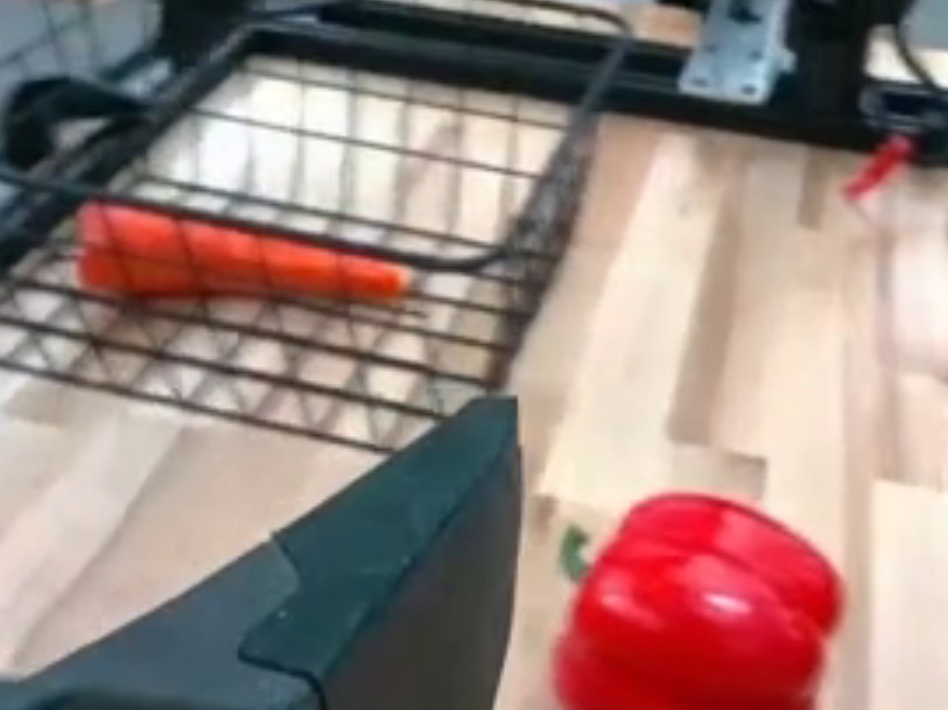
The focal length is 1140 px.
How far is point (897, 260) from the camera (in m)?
0.61
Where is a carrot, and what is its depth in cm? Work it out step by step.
Position in the image: (239, 264)
Opposite edges: (78, 244), (407, 291)
Span in pixels = √((407 - 78)² + (291 - 244)²) = 332 px
Physical span ≈ 14.6 cm
Distance from the camera = focal length · physical span / span in pixels = 1140 · 14.6 / 332 = 50.1 cm
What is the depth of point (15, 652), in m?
0.37
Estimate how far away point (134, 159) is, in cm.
61.8
